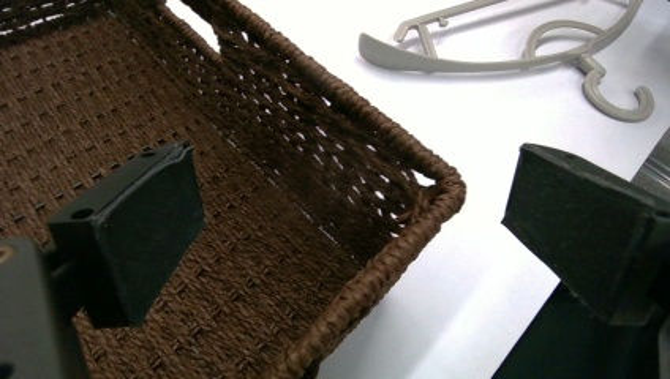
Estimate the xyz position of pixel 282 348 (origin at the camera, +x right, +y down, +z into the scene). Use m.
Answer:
(-0.029, 0.087, 0.187)

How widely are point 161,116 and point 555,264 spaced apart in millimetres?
274

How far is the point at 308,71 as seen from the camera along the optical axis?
5.44 inches

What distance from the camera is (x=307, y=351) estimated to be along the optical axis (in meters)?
0.084

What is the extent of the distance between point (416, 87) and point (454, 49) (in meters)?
0.077

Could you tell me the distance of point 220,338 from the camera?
0.187 metres

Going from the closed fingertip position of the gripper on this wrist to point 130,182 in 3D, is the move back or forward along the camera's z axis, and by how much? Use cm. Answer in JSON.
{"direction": "back", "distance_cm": 3.7}

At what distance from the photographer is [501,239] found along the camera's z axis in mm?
240

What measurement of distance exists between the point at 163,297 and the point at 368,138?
0.151 m

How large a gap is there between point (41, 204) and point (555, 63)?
45.7 cm

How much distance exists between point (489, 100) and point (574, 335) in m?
0.200

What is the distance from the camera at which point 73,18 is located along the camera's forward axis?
31.4cm

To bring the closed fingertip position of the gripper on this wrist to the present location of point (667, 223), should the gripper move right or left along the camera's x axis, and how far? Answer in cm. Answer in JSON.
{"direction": "right", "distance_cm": 5.2}

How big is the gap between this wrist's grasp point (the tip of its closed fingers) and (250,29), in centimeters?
9.2

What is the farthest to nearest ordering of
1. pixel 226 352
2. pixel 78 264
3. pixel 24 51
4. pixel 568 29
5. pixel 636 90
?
1. pixel 568 29
2. pixel 636 90
3. pixel 24 51
4. pixel 226 352
5. pixel 78 264

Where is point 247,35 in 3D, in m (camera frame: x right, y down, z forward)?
(-0.042, -0.073, 0.161)

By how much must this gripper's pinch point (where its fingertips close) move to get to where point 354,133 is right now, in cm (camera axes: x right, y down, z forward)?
(0.3, -1.8, 3.1)

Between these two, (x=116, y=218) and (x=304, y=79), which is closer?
(x=116, y=218)

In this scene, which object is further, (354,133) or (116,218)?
(354,133)

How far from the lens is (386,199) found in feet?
0.488

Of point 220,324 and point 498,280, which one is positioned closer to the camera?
point 220,324

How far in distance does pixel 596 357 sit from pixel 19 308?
302 mm

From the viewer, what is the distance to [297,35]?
336mm

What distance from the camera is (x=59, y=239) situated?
0.060 meters

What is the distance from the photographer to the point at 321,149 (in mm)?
169

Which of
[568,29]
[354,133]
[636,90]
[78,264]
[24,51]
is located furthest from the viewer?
[568,29]

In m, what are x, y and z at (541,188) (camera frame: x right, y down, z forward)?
(0.049, 0.000, 0.081)
